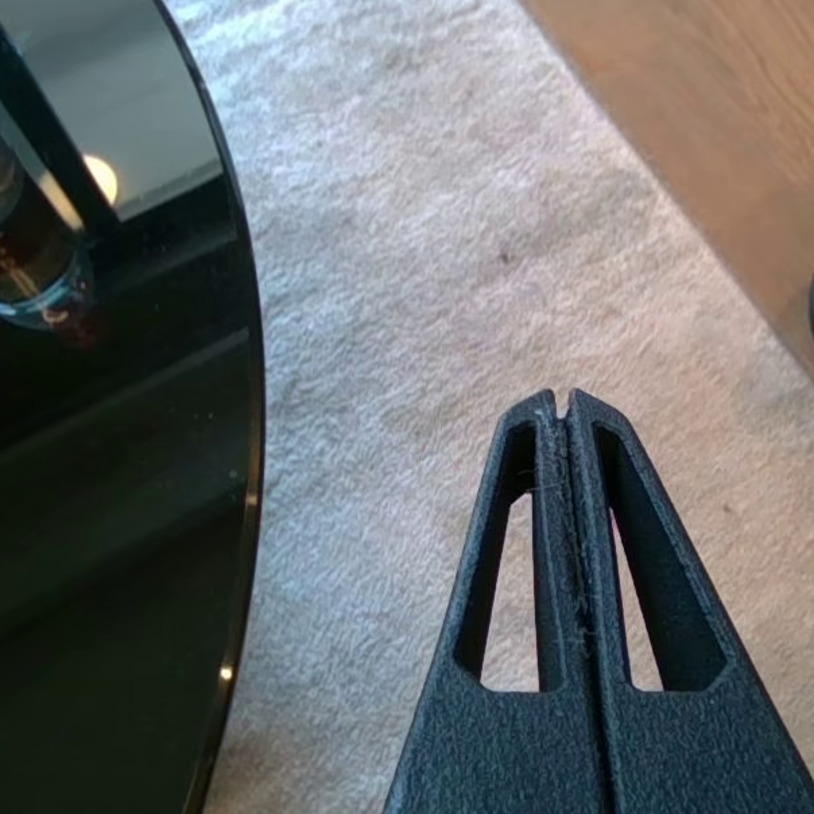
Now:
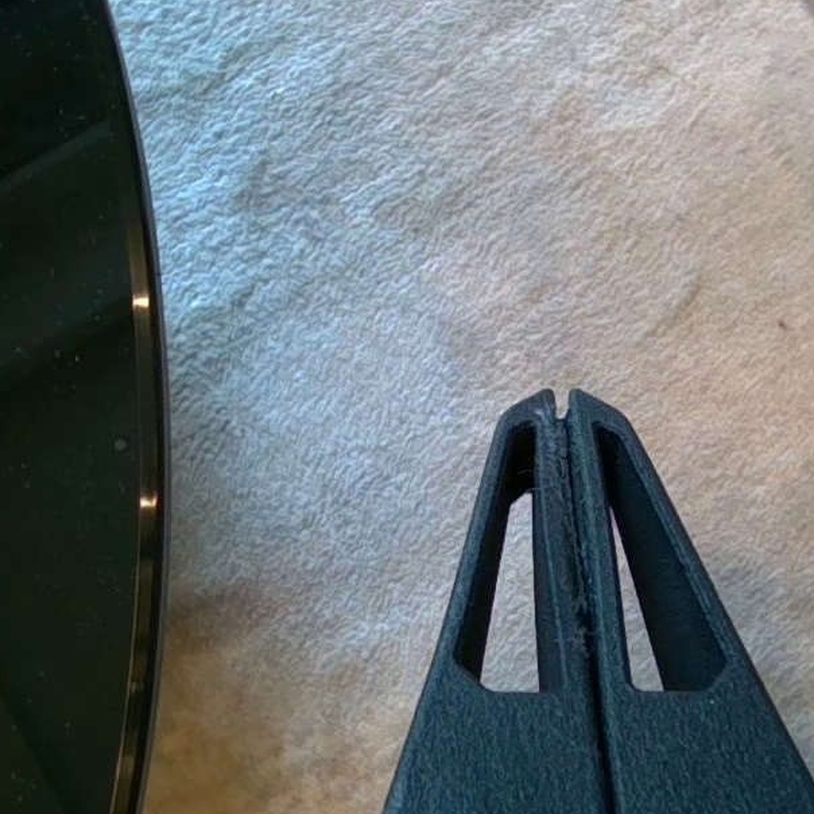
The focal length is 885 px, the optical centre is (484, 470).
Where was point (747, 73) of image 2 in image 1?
[682, 316]
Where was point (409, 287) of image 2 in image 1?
[411, 479]
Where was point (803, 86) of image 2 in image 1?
[728, 325]
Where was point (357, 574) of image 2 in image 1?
[359, 729]
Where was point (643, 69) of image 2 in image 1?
[600, 312]
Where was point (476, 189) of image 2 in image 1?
[468, 401]
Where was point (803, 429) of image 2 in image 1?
[752, 596]
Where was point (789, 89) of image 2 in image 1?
[716, 327]
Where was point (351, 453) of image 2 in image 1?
[357, 619]
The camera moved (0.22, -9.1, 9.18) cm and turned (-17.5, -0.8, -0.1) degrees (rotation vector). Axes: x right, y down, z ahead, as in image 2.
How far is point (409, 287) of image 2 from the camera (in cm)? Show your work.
In image 1: (411, 479)
Lens distortion: small
Without the rotation = (411, 479) rotated by (17.5, 0.8, 0.1) degrees = (421, 201)
Parallax in y = 201 - 287 = -86 px
Pixels from centre = 201 - 470 = -269 px
Depth = (focal length * move down - pixels from centre * move ahead) / parallax = (885 * (-9.1) - (-269) * 9.18) / (-86) = (-8053.5 - (-2469.42)) / (-86) = -5584.08 / (-86) = 64.9 cm
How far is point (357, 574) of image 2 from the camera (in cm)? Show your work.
In image 1: (359, 729)
Lens distortion: small
Without the rotation = (359, 729) rotated by (17.5, 0.8, 0.1) degrees = (376, 451)
Parallax in y = 451 - 574 = -123 px
Pixels from centre = 451 - 470 = -19 px
Depth = (focal length * move down - pixels from centre * move ahead) / parallax = (885 * (-9.1) - (-19) * 9.18) / (-123) = (-8053.5 - (-174.42)) / (-123) = -7879.08 / (-123) = 64.1 cm
